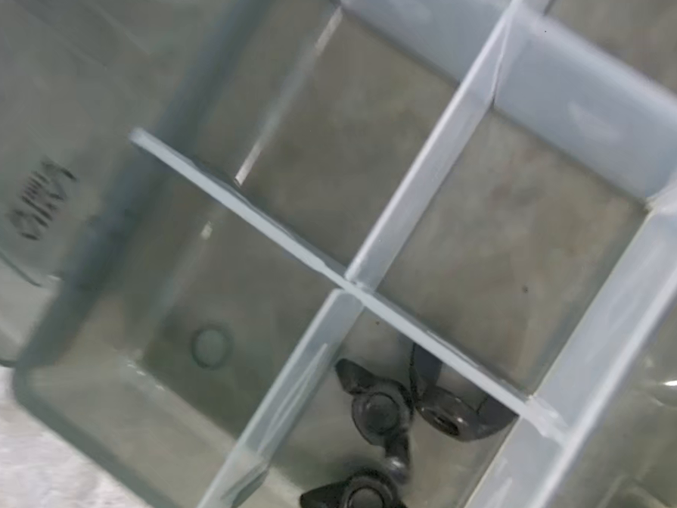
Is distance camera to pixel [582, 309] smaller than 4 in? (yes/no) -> No.
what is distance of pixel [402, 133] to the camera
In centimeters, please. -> About 17.3 cm.
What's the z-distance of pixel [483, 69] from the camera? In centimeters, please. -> About 12.2 cm.
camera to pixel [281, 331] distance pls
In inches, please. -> About 7.0 in.
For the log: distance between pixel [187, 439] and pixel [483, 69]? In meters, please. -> About 0.139 m.
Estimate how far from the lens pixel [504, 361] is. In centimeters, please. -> About 16.0 cm.
